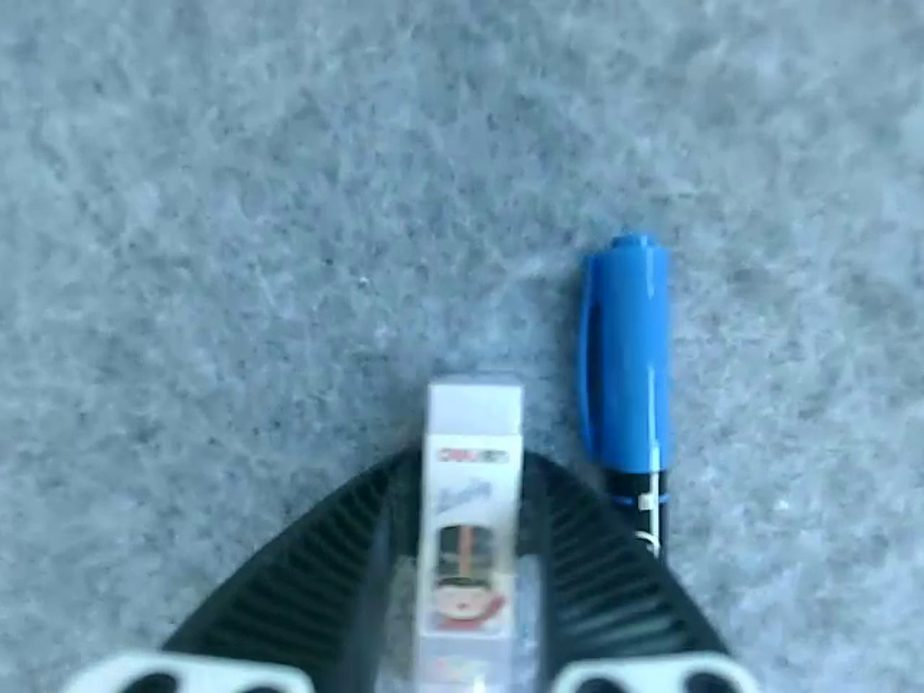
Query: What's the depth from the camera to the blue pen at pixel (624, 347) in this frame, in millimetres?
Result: 111 millimetres from the camera.
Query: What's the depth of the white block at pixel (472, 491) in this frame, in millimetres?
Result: 106 millimetres from the camera.
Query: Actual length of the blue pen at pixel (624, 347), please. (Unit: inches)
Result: I'd say 1.9 inches.
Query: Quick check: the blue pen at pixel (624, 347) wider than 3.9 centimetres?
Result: Nope.
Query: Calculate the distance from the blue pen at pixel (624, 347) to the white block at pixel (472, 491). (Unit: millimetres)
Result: 35 millimetres
